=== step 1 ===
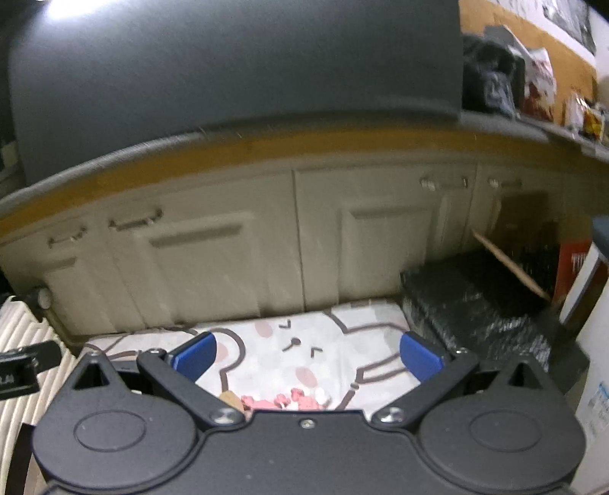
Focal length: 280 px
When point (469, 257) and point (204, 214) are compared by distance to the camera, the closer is point (204, 214).
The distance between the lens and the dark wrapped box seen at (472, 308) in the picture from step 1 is forty-three centimetres.
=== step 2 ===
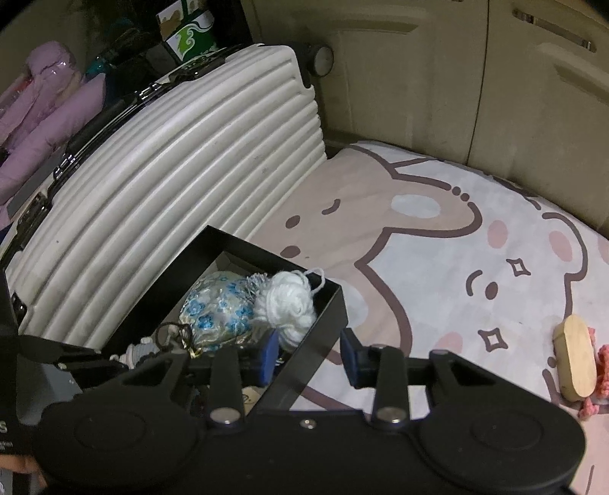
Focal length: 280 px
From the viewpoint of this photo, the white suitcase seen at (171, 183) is twenty-four centimetres away.
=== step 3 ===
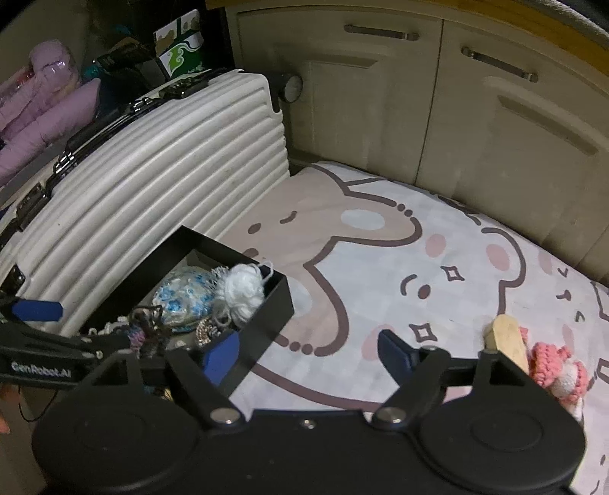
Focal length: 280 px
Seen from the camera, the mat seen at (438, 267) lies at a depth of thirty-five centimetres.
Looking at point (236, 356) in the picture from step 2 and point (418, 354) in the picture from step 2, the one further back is point (418, 354) in the picture from step 2.
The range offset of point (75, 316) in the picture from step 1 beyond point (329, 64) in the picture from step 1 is nineteen centimetres.
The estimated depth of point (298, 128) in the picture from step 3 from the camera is forty-nine centimetres.
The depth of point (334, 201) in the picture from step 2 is thirty-seven centimetres.
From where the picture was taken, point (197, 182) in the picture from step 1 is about thirty-nine centimetres away.
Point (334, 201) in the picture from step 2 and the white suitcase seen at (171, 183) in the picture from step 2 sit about twenty-one centimetres from each other.
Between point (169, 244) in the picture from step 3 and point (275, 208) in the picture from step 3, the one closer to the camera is point (169, 244) in the picture from step 3.
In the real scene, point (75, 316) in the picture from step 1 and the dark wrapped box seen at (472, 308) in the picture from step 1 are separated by eighty-three centimetres, point to point.
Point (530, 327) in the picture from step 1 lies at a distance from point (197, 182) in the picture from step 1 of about fifty-nine centimetres.
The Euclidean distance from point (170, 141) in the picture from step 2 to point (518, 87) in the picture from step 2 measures forty centimetres.
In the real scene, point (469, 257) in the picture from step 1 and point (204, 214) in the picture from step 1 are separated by fifty-two centimetres, point to point.
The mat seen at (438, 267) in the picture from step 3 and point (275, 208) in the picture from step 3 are twenty-six centimetres apart.
